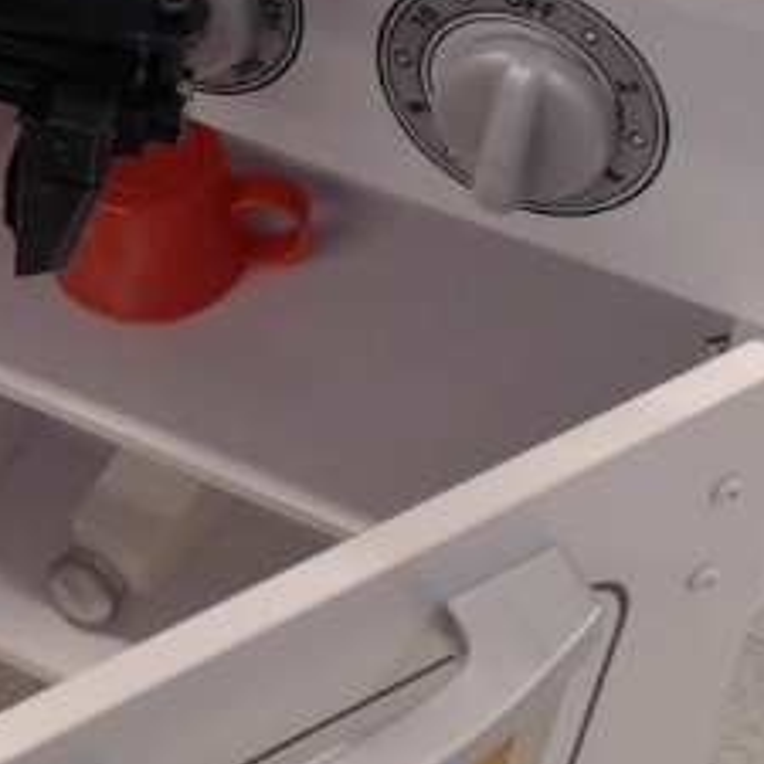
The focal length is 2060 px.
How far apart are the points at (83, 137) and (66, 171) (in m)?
0.010
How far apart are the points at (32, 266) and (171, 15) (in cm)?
6.5
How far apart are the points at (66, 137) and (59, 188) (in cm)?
1.4
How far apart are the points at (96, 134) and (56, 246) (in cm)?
3.6
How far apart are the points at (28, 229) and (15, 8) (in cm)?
5.0
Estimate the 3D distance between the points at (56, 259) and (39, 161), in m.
0.029
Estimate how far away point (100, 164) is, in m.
0.346
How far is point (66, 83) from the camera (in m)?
0.340
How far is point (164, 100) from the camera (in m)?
0.345
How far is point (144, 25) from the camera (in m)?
0.330
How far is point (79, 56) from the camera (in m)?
0.339
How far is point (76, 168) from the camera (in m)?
0.347
